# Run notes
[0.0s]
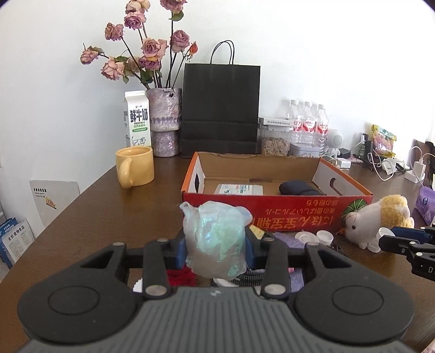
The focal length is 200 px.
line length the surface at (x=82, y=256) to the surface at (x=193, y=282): 17 cm
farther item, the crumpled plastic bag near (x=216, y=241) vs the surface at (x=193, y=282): the surface at (x=193, y=282)
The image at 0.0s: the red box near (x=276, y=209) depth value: 28 cm
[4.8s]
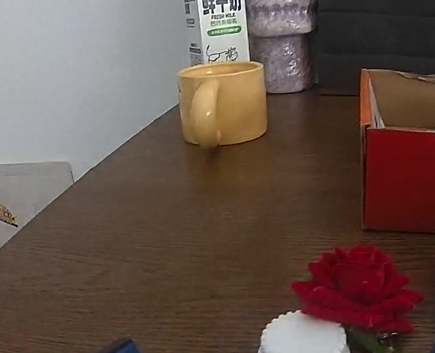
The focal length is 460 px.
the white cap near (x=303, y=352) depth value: 17 cm
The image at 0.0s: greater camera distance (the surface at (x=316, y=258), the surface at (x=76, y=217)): the surface at (x=76, y=217)
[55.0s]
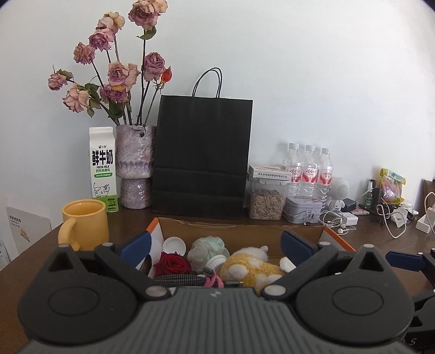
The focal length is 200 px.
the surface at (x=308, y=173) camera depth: 61 cm
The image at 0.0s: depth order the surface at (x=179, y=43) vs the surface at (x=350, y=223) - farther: the surface at (x=179, y=43)
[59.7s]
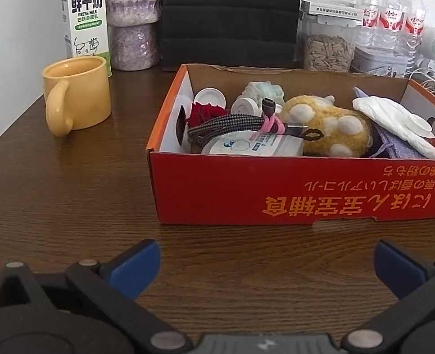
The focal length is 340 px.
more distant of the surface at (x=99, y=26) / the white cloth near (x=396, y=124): the surface at (x=99, y=26)
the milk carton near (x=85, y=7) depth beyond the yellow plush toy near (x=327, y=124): 19 cm
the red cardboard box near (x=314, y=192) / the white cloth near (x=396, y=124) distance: 13 cm
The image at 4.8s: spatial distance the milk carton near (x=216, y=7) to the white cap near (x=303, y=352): 54 cm
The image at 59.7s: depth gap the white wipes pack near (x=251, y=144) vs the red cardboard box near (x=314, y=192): 5 cm
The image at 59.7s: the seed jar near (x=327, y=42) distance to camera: 58 cm
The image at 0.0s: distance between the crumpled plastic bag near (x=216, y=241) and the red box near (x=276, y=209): 18 cm
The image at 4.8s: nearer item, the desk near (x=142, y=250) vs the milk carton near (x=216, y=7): the desk
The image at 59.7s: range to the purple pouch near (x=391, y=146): 28 cm
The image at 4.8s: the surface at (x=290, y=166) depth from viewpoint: 41 cm
